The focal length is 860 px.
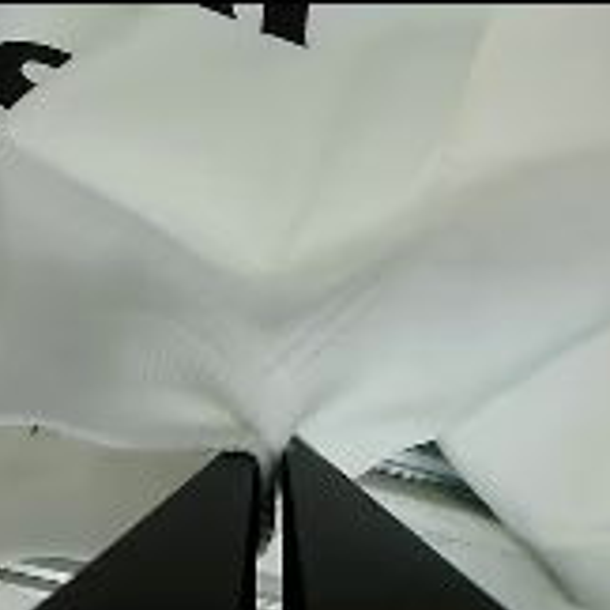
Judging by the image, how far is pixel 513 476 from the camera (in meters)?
0.410

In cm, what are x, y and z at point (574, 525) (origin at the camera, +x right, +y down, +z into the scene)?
(13.0, 10.7, 41.7)

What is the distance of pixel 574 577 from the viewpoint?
0.429 metres

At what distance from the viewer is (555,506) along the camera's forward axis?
1.361 ft

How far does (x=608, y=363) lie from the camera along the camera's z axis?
1.297 ft

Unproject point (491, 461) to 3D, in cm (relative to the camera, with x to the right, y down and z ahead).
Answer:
(8.8, 7.4, 40.7)

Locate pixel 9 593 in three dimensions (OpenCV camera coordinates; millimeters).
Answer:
(-151, 147, 426)

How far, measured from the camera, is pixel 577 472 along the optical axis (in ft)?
1.347

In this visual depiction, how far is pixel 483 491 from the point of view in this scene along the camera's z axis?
412 millimetres

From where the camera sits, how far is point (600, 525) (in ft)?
1.370

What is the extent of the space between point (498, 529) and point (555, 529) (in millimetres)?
28

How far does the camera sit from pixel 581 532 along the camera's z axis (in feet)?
1.373

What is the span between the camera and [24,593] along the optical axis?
0.426 m
